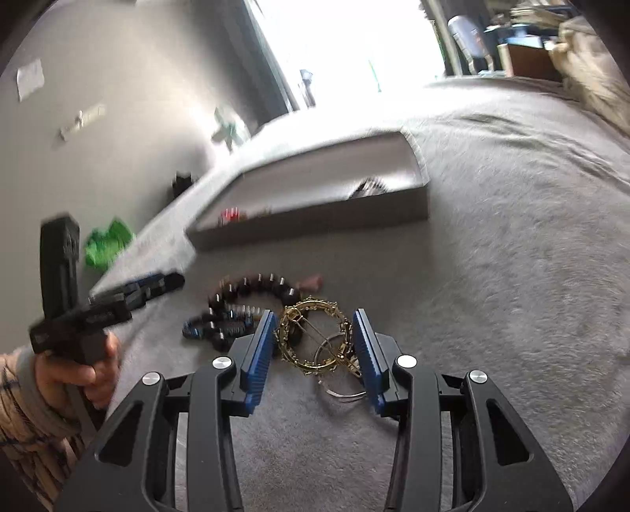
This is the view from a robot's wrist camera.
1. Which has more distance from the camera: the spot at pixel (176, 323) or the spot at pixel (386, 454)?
The spot at pixel (176, 323)
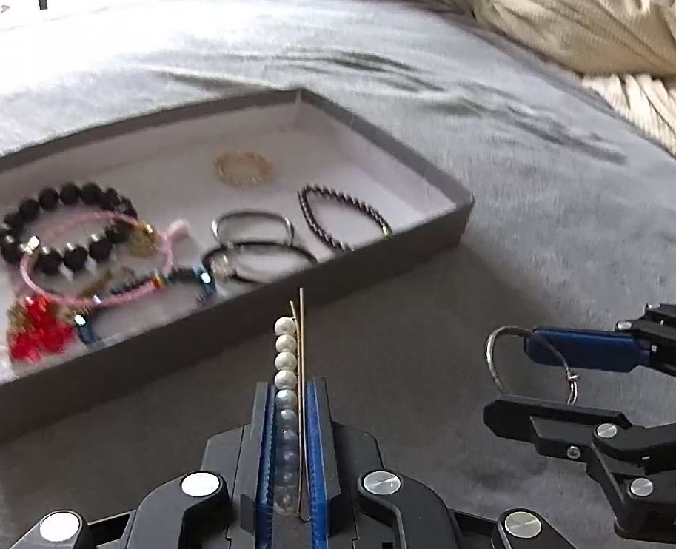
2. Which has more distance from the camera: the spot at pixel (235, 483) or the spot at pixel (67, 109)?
The spot at pixel (67, 109)
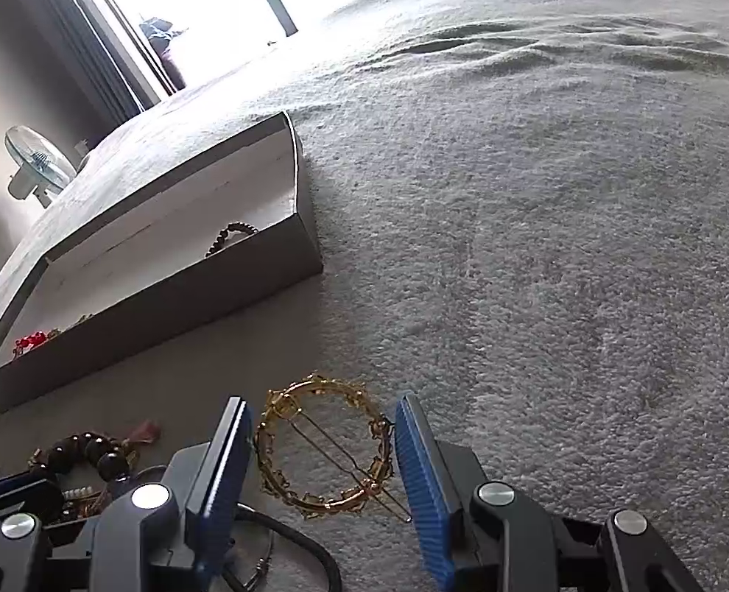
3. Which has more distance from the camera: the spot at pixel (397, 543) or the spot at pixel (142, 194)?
The spot at pixel (142, 194)
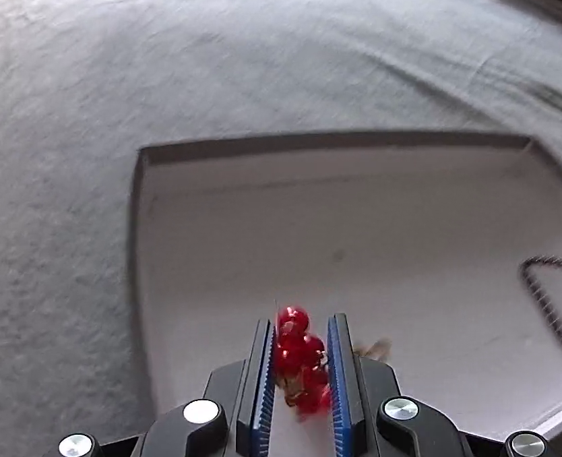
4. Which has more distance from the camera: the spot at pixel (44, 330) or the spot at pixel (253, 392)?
The spot at pixel (44, 330)
